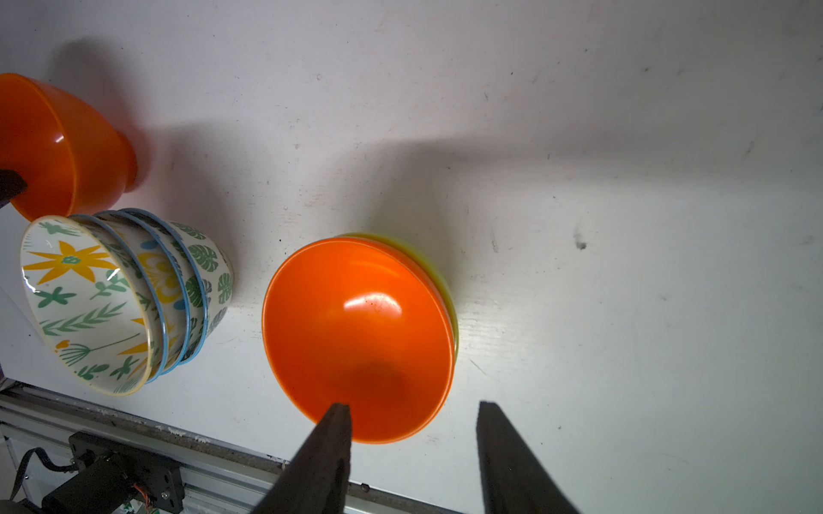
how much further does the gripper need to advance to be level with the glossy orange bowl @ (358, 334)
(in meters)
0.096 m
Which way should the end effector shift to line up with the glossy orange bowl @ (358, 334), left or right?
left
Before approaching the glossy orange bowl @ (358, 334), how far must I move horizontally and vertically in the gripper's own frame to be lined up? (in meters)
0.039 m left / 0.051 m down
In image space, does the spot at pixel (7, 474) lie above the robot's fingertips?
no
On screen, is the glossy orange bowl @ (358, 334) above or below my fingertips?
above
